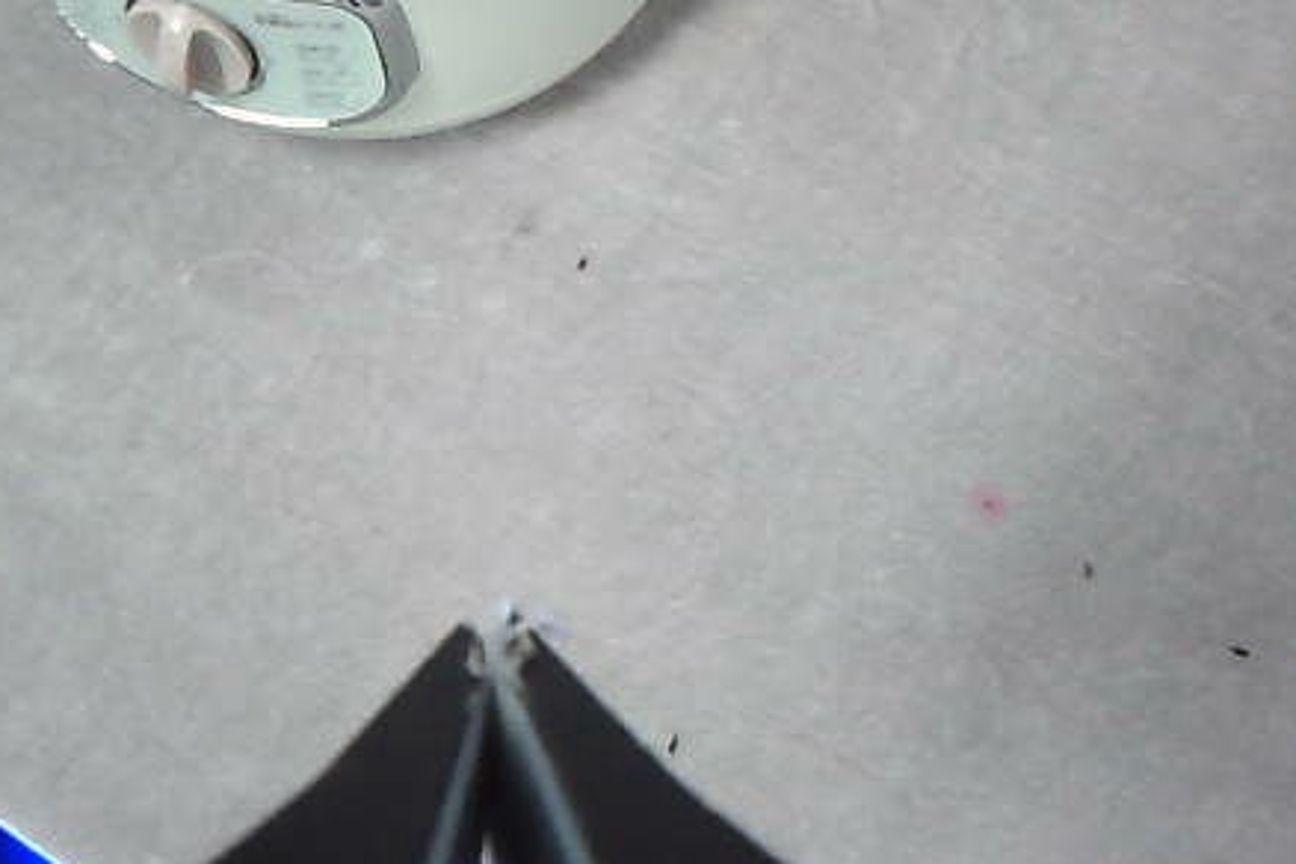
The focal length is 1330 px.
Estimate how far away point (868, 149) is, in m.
0.475
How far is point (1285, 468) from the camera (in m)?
0.444
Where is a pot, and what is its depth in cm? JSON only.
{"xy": [406, 1], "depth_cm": 36.9}
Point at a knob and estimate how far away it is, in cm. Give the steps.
Pixel: (196, 54)
Edge pixels: (129, 24), (254, 78)
Apparent size = sqrt((254 - 129)**2 + (78 - 24)**2) = 136 px
True size ~ 3.8 cm
Depth = focal length * true size / apparent size = 1330 * 3.8 / 136 = 37.2 cm
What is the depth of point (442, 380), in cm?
45.2
